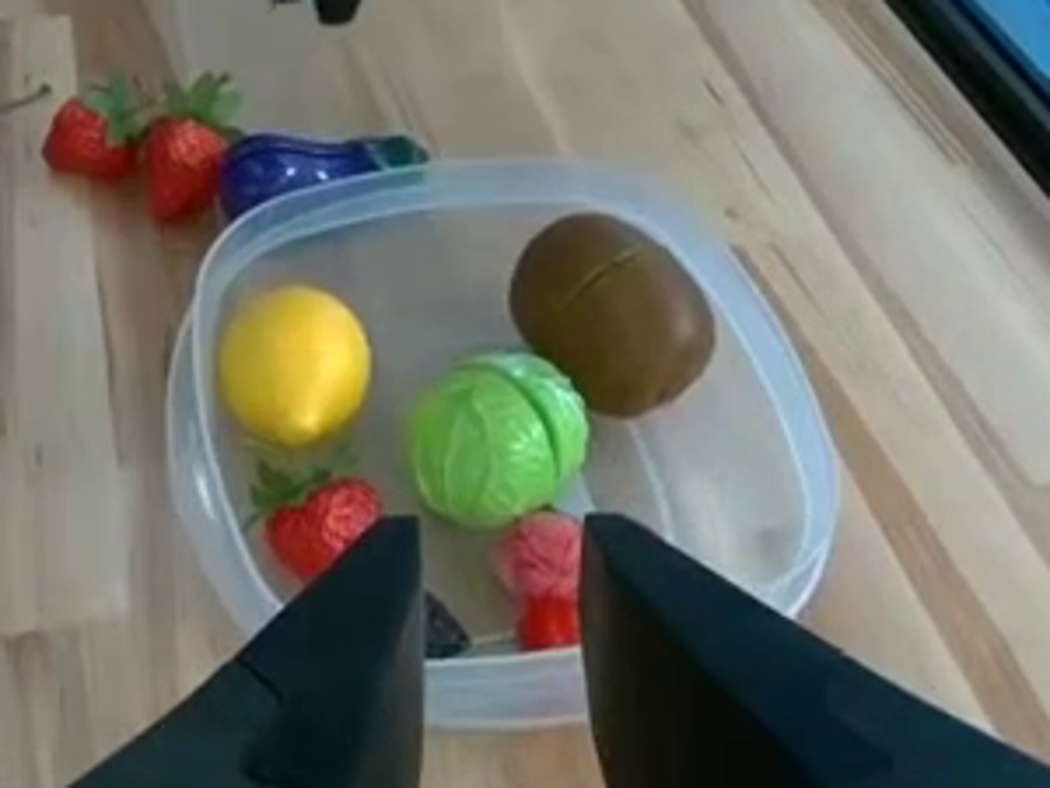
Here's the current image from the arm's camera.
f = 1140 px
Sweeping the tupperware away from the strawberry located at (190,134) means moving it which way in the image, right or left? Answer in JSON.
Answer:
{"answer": "right"}
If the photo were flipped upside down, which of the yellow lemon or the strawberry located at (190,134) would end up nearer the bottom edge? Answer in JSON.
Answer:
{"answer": "the strawberry"}
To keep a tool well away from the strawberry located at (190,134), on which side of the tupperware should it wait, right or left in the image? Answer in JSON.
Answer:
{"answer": "right"}
